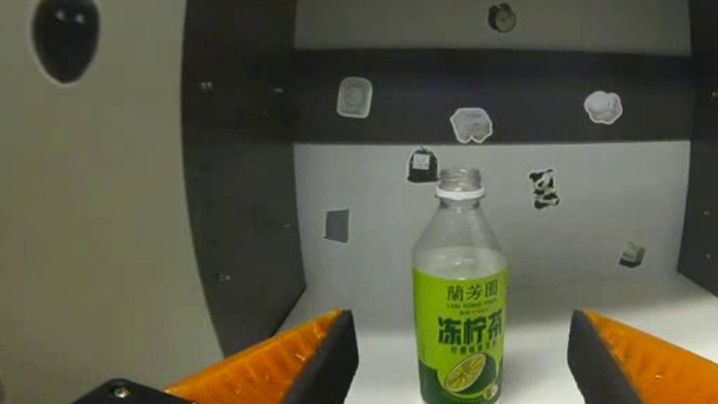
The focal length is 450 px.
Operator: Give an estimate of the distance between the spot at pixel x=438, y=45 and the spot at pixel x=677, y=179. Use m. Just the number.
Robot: 0.35
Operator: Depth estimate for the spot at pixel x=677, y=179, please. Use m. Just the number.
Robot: 0.44
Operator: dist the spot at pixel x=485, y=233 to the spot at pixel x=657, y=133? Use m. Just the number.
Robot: 0.34
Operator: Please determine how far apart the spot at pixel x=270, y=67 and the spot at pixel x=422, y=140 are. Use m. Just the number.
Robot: 0.18
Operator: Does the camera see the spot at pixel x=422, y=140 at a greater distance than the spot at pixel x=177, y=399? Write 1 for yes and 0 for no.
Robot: 1
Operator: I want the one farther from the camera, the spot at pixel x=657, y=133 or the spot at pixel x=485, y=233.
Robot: spot at pixel x=657, y=133
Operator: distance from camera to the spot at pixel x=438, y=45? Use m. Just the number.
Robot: 0.44
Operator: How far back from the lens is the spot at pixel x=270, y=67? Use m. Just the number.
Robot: 0.40
